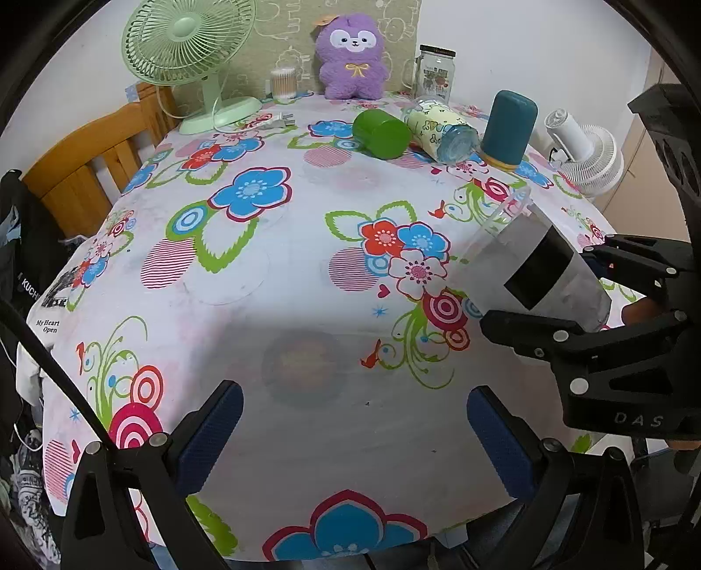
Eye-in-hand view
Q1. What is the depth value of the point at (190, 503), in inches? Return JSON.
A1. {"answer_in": 3.7}

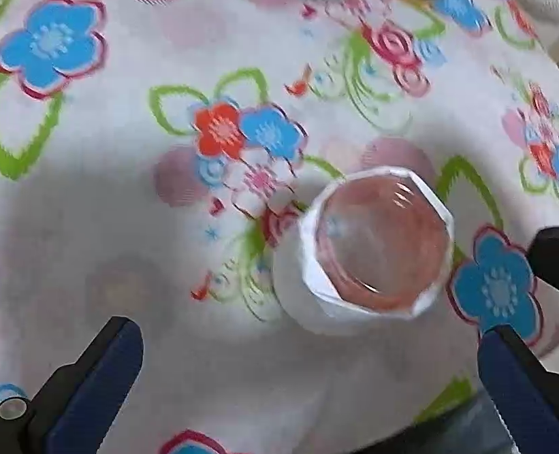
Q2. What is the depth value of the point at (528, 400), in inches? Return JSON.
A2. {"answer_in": 3.0}

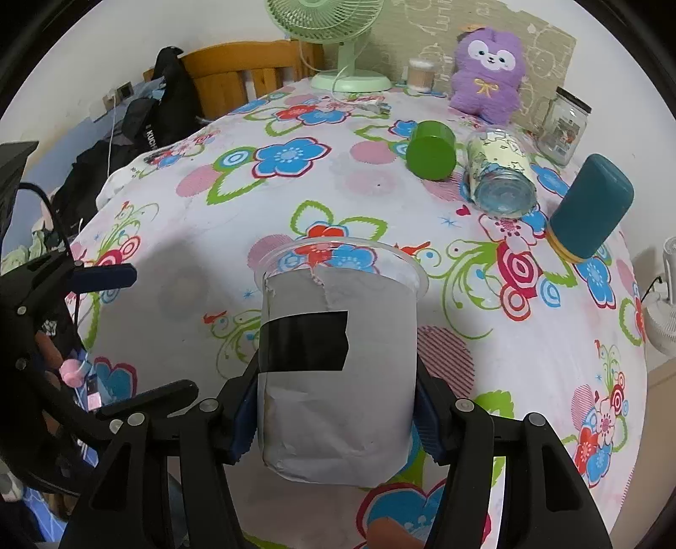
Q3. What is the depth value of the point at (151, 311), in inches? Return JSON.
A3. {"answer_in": 6.4}

